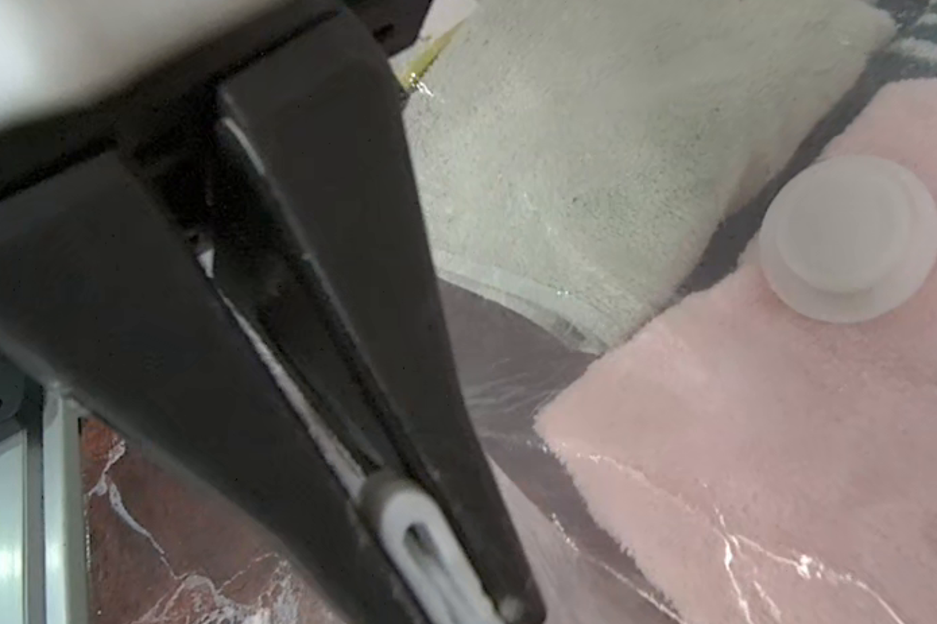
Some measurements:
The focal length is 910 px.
If the white round valve at (848, 236) were set centered on the pink folded towel at (932, 512), would some of the pink folded towel at (932, 512) still show around it when seen from above? yes
If one were laid flat on top of the other, which could completely hide the other from above, the white round valve at (848, 236) or the pink folded towel at (932, 512)? the pink folded towel
If the camera pans steadily, which direction, left or right, makes the white round valve at (848, 236) drop out of view soonest? left
If the robot turned its wrist camera as little as possible so that the white round valve at (848, 236) ended up dead centre, would it turn right or left? right
